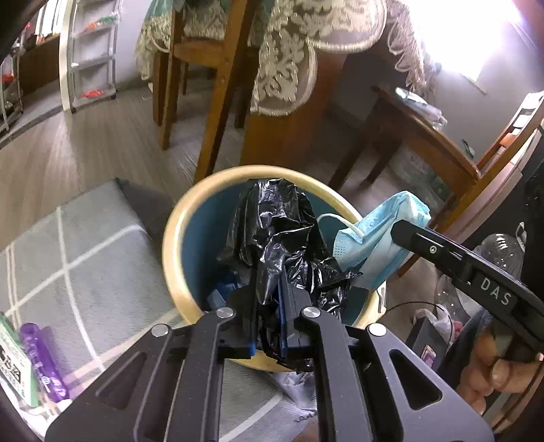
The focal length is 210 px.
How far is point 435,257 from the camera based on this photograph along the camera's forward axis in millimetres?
99

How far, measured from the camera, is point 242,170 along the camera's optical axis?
10.84 inches

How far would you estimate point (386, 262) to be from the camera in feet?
0.495

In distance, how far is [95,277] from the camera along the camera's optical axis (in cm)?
16.3

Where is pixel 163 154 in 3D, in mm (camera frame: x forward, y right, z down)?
(663, -386, -249)

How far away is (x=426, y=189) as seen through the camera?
97.5cm

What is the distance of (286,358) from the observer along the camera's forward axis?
0.215 feet

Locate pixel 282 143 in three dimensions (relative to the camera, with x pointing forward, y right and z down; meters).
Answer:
(0.345, 0.022, -0.137)

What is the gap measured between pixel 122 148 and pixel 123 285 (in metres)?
0.718

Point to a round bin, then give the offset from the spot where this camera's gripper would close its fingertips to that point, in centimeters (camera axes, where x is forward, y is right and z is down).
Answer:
(177, 238), offset (6.1, -9.0, -2.0)

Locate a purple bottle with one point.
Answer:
[44,360]

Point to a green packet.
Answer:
(14,367)

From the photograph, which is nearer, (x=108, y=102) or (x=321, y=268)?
(x=321, y=268)

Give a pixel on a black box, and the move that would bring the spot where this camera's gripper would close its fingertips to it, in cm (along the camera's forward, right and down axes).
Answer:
(428, 340), offset (26.8, 45.7, 30.3)

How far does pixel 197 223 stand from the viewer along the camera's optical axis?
0.241 m

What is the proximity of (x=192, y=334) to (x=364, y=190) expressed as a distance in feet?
2.962

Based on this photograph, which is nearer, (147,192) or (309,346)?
(309,346)

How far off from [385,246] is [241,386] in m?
0.173

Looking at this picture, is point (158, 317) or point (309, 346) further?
point (158, 317)

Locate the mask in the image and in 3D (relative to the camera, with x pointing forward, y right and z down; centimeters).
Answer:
(377, 238), at (15.3, 8.7, 1.2)

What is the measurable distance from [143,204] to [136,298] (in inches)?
8.83

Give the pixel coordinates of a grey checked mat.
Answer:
(78, 258)

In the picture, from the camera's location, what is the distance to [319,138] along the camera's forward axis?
40.69 inches
